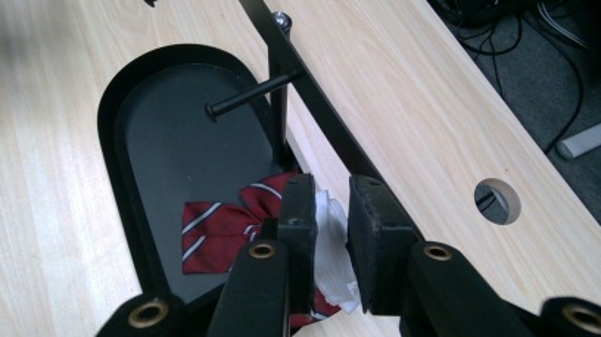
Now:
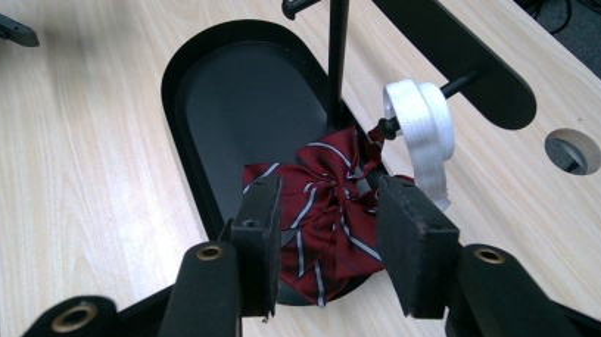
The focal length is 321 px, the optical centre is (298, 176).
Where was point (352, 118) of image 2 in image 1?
[296, 161]
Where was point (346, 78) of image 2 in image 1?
[295, 112]
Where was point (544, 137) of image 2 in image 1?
[474, 186]
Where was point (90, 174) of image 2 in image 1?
[12, 203]
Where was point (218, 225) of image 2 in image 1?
[155, 266]
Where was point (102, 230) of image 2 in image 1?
[24, 267]
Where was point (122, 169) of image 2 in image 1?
[51, 199]
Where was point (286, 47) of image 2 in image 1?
[237, 75]
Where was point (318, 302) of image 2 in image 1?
out of view
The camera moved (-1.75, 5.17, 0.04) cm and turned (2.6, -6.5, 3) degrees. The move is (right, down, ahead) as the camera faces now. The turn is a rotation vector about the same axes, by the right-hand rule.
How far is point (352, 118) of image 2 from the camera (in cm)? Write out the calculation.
Same point in image 1: (296, 161)
Lens distortion: small
Without the rotation = (296, 161) rotated by (-2.6, 6.5, -3) degrees = (332, 175)
Parallax in y = 175 - 118 = 57 px
Pixels from centre = 175 - 176 = -1 px
Depth = (focal length · move down - pixels from centre · move ahead) / parallax = (321 · 5.17 - (-1) · 0.04) / 57 = (1659.57 - (-0.04)) / 57 = 1659.61 / 57 = 29.1 cm
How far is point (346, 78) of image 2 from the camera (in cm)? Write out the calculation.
Same point in image 1: (295, 112)
Lens distortion: small
Without the rotation = (295, 112) rotated by (-2.6, 6.5, -3) degrees = (328, 126)
Parallax in y = 126 - 78 = 48 px
Pixels from centre = 126 - 176 = -50 px
Depth = (focal length · move down - pixels from centre · move ahead) / parallax = (321 · 5.17 - (-50) · 0.04) / 48 = (1659.57 - (-2)) / 48 = 1661.57 / 48 = 34.6 cm
